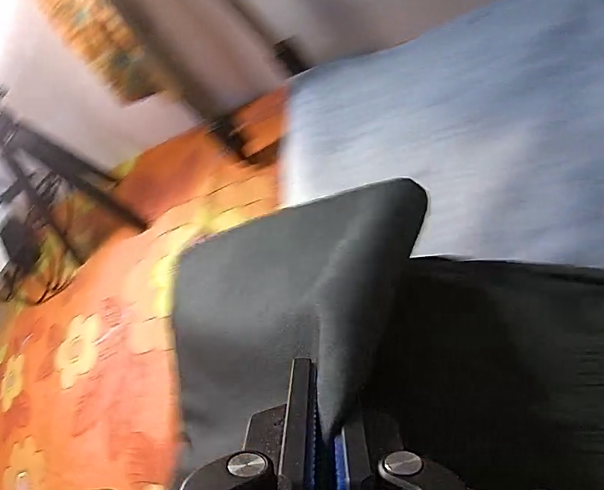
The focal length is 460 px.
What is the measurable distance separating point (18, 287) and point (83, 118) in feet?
0.835

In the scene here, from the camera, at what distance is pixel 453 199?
22.2 centimetres

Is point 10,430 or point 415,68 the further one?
point 10,430

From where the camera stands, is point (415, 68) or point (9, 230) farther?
point (9, 230)

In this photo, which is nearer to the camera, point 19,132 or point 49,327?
point 19,132

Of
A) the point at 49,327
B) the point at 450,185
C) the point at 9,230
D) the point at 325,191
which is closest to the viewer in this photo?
the point at 450,185

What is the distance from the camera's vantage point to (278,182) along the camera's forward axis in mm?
356

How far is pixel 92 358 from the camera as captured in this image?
0.367 metres

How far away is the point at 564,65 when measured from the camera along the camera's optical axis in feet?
0.687

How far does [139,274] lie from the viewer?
15.31 inches

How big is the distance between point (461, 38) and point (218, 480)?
282mm

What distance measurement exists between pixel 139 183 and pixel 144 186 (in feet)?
0.048

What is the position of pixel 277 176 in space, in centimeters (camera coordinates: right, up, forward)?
(-1.9, 5.5, 36.1)

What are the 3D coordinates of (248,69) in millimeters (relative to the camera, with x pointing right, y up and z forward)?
(-51, 167, 411)

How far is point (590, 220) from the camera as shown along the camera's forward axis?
0.177 m

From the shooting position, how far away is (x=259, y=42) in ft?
1.230

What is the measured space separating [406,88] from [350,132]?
4.5 cm

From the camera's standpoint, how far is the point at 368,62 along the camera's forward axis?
0.305 m

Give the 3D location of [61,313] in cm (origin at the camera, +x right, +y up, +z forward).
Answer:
(-25.6, -7.1, 43.3)

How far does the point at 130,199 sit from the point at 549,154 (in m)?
0.409

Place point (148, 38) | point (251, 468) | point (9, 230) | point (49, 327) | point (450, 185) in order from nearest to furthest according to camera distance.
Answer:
point (251, 468)
point (450, 185)
point (148, 38)
point (49, 327)
point (9, 230)

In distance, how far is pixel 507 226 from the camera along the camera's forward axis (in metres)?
0.199

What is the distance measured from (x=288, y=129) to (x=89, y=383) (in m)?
0.269
